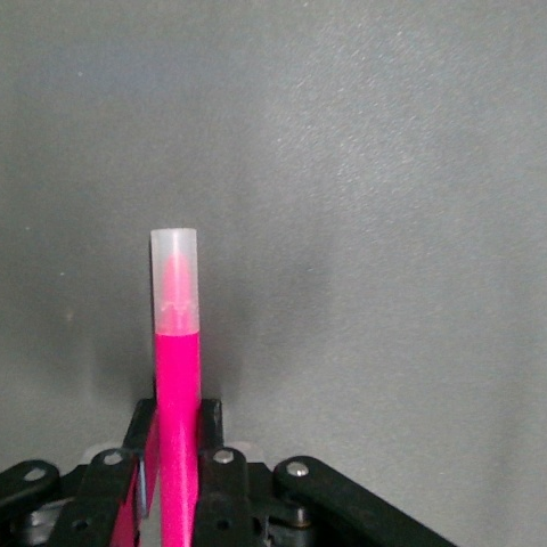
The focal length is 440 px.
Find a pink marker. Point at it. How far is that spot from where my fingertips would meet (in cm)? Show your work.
Where the fingertips would meet: at (180, 445), depth ≈ 16.4 cm
Pink marker: at (173, 245), depth ≈ 15.1 cm
Ahead = object depth - fingertip depth = 15.1 - 16.4 = -1.3 cm
Right of the fingertips ≈ -0.2 cm
Down from the fingertips ≈ -7.3 cm
Total distance = sqrt(ahead^2 + right^2 + down^2) = sqrt((-1.3)^2 + (-0.2)^2 + (-7.3)^2) = 7.4 cm
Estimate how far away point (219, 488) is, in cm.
10.1
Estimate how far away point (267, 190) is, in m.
0.155
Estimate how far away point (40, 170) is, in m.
0.160
